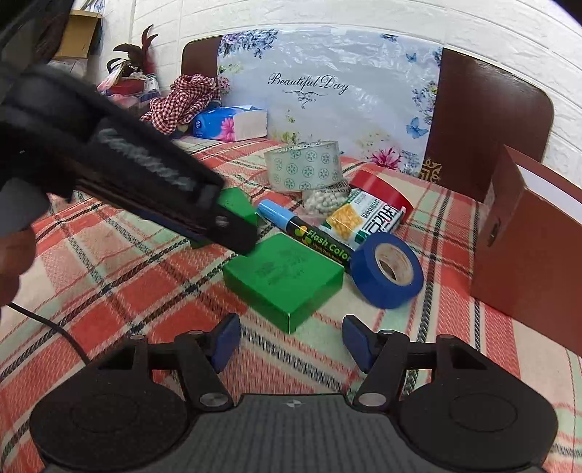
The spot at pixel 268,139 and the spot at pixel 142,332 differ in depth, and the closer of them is the spot at pixel 142,332.
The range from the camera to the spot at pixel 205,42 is 48.4 cm.
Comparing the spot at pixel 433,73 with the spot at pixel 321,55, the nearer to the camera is the spot at pixel 433,73.
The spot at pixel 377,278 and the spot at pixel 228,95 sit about 55.6 cm from each other.
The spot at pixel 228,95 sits 52.5 cm from the camera.
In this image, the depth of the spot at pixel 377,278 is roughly 17.3 cm.
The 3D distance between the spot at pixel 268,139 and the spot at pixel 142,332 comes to 49.4 cm.
